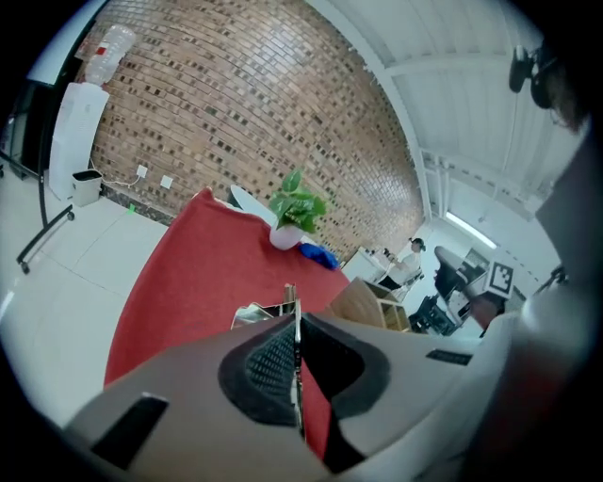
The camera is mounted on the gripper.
Operator: For this photo, is the point at [392, 197] or the point at [227, 113] closer to the camera? Tell me briefly.
Robot: Looks like the point at [227, 113].
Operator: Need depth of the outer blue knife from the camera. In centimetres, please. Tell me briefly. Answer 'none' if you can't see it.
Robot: none
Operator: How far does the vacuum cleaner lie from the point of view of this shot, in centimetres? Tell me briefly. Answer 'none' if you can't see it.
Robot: none
Operator: At which pixel can you see the wooden compartment box, and how far away, in centimetres? Answer 'none' if you can't see it.
Robot: [366, 304], 20.4 centimetres
Operator: Measure the straight-line distance from the point at [339, 313] to the point at [417, 141]. In centimetres, please. Tell me briefly.
Robot: Just about 329.8 centimetres.
